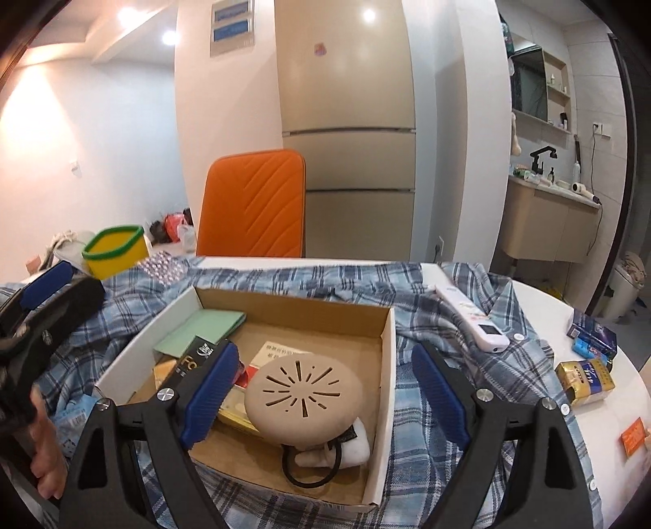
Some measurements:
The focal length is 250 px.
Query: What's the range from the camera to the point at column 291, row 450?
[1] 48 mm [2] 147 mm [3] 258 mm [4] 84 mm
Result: 2
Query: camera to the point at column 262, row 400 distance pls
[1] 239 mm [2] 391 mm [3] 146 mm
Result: 3
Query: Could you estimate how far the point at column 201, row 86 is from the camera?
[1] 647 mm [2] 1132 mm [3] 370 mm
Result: 2
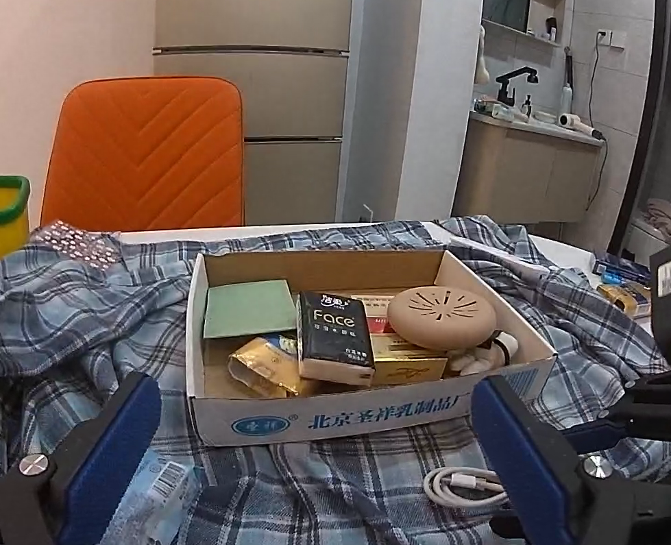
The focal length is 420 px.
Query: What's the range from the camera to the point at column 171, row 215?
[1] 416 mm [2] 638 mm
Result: 2
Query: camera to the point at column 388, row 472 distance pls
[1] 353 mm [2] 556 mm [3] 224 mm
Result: 3
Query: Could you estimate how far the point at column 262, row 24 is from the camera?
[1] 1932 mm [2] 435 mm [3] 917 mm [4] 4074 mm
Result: 3
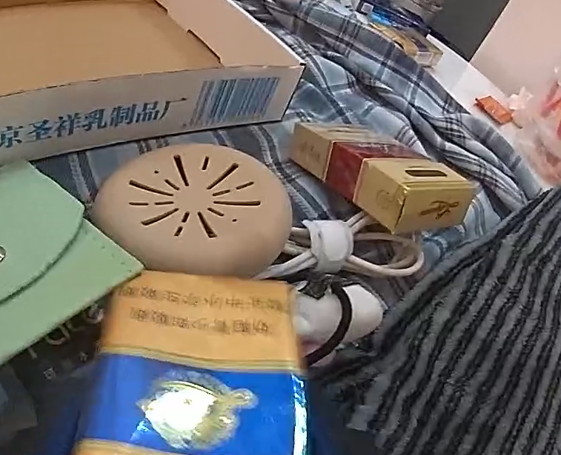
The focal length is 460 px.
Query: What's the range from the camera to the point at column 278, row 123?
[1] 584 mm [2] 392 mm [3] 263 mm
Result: 3
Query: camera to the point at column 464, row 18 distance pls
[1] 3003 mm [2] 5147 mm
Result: 1
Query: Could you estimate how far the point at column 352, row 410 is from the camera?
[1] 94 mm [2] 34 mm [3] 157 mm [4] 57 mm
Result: 3
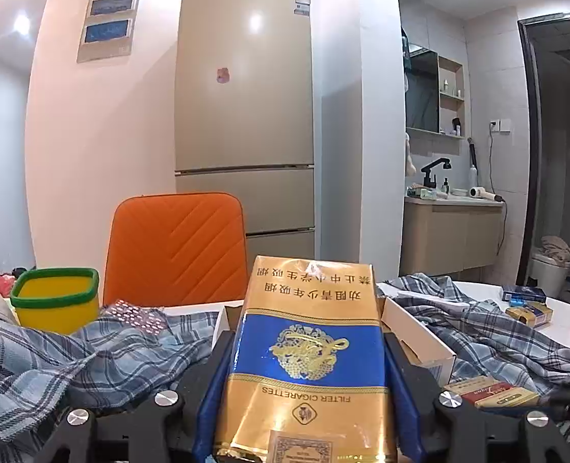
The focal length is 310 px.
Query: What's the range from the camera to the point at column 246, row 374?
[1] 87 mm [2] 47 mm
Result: 1
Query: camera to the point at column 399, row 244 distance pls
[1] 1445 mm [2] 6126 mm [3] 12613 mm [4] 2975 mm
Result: 1
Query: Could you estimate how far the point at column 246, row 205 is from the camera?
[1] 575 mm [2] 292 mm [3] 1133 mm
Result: 3
